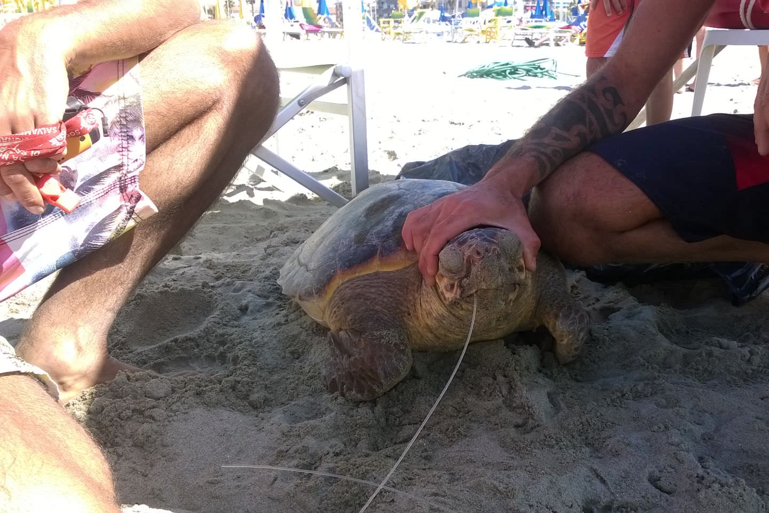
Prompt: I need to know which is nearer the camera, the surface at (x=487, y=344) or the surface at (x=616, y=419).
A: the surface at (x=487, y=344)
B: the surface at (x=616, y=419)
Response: B

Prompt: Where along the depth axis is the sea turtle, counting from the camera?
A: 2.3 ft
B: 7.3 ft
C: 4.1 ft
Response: C

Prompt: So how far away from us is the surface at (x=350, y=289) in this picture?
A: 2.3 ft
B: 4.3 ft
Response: B

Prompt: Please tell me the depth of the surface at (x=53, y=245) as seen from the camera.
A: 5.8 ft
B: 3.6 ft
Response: B

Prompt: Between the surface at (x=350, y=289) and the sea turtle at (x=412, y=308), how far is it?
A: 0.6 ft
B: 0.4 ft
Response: B

